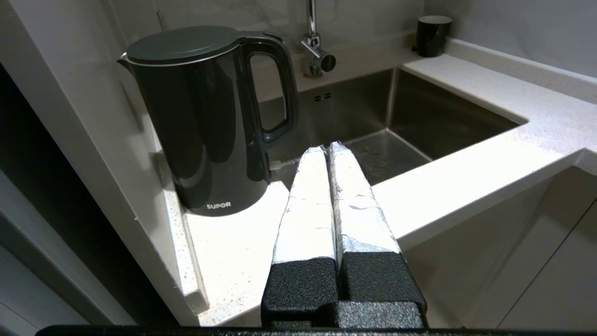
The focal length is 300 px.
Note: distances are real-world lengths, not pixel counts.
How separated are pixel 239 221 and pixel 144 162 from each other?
0.15 meters

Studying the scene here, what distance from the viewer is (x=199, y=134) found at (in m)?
0.35

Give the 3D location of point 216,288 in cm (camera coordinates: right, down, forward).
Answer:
(-9.6, 13.0, 34.7)

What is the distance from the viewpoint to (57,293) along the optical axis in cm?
16.6

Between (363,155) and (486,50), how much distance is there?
0.41 m

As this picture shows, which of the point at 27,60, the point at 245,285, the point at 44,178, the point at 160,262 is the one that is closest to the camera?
the point at 27,60

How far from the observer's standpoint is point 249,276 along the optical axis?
35.7 cm

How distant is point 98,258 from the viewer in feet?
0.69

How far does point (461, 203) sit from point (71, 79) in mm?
453

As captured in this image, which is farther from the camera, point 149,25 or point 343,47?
point 343,47

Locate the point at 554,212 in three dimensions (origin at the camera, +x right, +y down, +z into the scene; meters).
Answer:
(0.515, 0.077, 0.608)

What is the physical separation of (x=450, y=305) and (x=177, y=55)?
797 millimetres

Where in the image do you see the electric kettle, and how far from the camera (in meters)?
(210, 116), 0.338 meters

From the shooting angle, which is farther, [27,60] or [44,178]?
[44,178]

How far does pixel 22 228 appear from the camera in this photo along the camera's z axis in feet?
0.47

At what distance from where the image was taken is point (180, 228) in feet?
1.18

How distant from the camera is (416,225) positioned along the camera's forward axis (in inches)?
15.84

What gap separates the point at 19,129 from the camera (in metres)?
0.16
